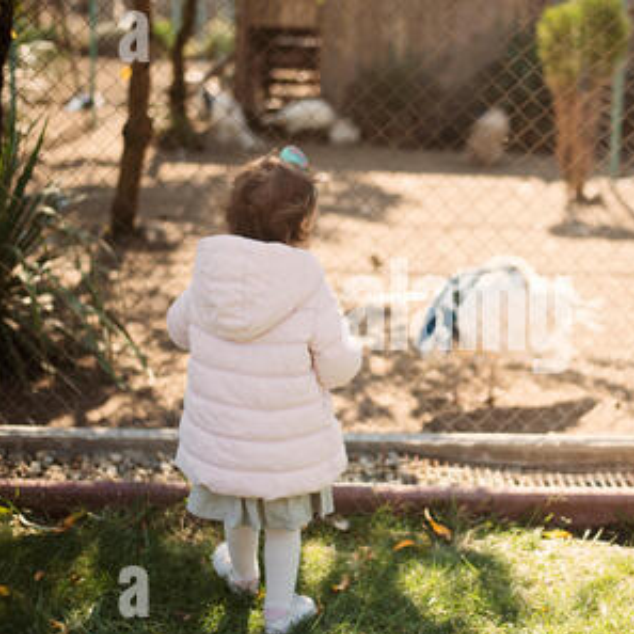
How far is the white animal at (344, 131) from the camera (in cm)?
1043.8
